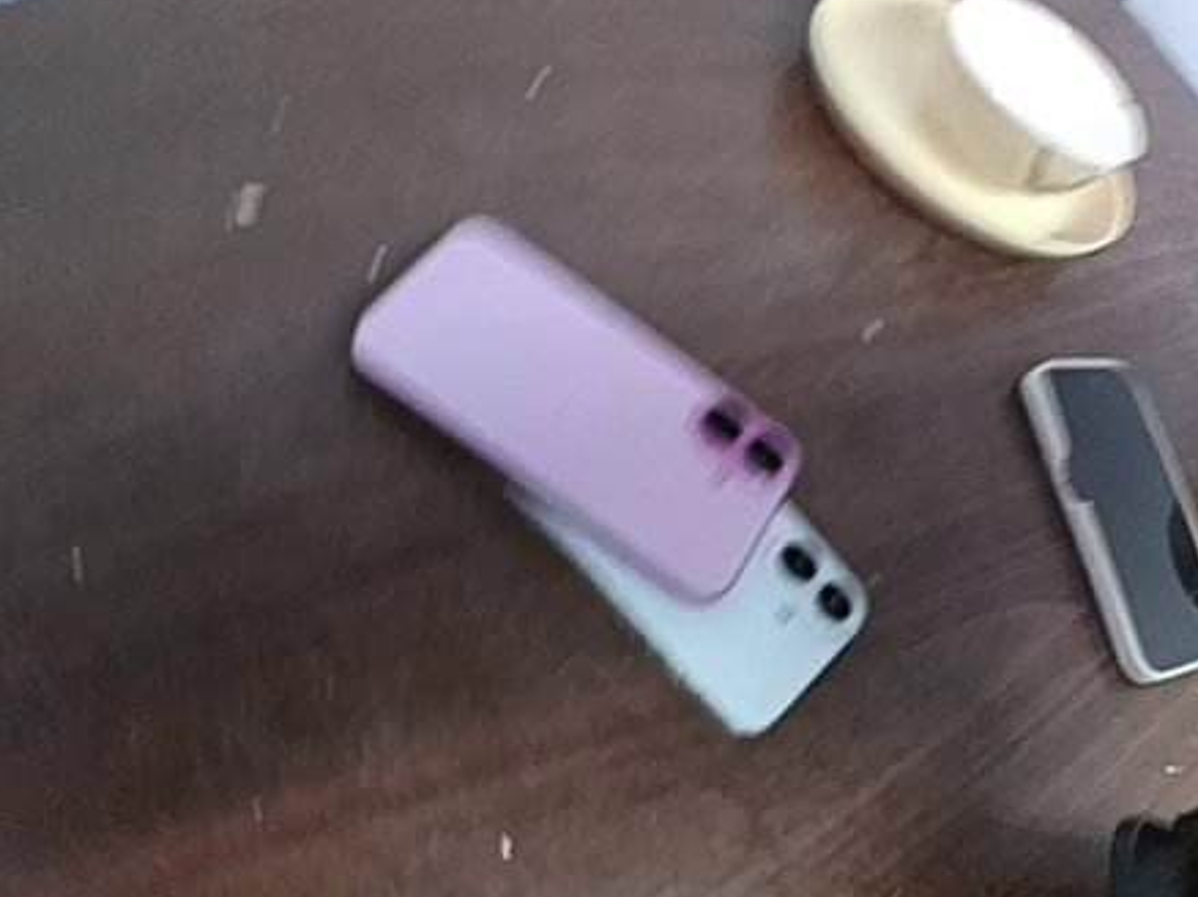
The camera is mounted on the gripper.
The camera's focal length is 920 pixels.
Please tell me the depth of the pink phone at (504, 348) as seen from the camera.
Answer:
Close to 11.4 in.
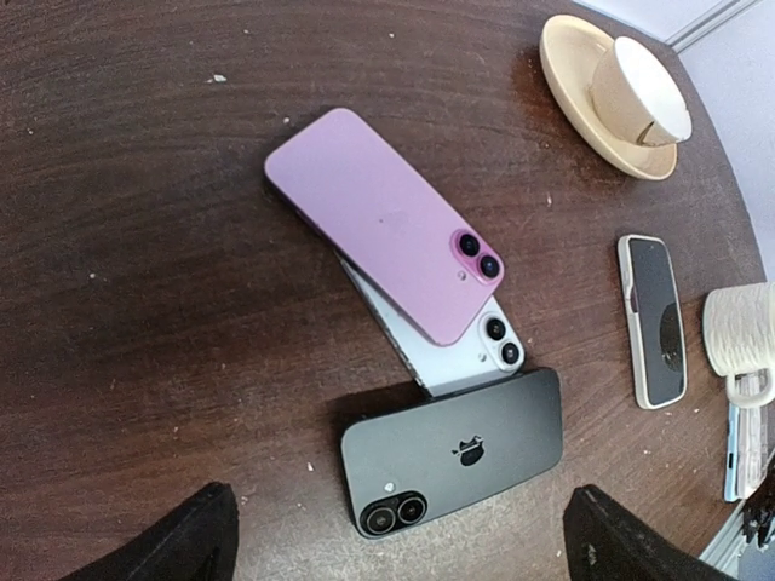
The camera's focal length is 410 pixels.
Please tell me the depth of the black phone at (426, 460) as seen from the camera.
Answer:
Close to 8.2 in.
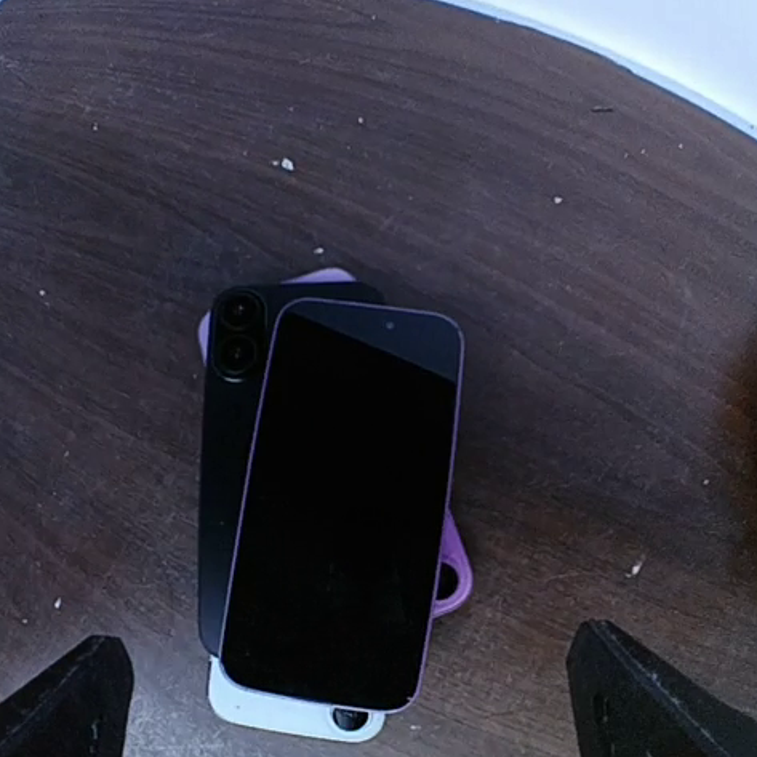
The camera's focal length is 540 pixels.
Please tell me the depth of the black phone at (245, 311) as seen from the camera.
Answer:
Close to 8.4 in.
